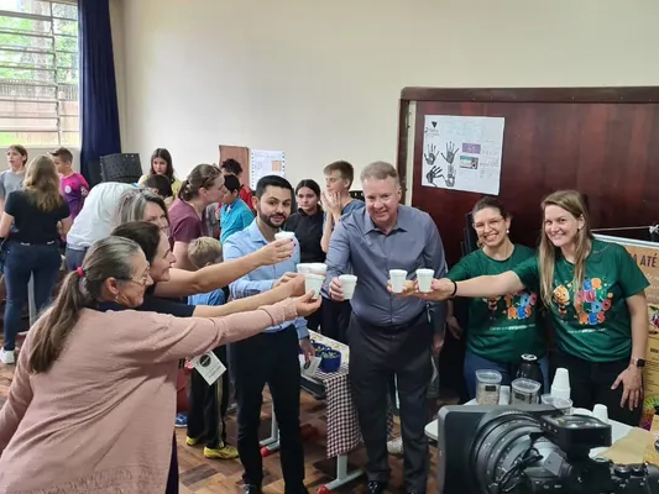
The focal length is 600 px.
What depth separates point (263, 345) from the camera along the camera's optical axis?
2540 mm

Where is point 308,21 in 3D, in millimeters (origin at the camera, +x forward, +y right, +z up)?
(5187, -179, 1955)

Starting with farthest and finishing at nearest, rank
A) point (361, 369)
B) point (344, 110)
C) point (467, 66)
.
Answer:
point (344, 110) → point (467, 66) → point (361, 369)

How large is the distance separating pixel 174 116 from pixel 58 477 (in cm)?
614

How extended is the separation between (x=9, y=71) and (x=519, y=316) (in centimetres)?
732

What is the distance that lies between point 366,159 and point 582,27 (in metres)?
1.87

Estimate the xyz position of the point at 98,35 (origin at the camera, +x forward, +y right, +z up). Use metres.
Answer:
(7.90, -2.99, 2.75)

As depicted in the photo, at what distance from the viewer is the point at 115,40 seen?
26.7 feet

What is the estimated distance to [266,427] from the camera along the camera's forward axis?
3656 millimetres

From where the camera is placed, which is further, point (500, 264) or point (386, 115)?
point (386, 115)

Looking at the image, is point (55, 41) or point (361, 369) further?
point (55, 41)

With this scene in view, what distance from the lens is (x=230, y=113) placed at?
20.5 feet

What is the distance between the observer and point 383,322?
2.61 meters

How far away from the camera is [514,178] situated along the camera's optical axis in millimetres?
3714

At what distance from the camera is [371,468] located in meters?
2.84

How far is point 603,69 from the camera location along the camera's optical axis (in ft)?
10.8

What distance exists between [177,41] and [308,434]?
5170 millimetres

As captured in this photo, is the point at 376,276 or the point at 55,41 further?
the point at 55,41

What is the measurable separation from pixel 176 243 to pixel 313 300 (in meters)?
1.30

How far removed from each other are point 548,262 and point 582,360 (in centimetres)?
42

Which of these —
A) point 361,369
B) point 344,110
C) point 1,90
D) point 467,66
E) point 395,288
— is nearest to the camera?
point 395,288

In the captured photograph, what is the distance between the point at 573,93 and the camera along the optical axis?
3407 millimetres

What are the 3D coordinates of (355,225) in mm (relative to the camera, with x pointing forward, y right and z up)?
(2681, 118, 97)
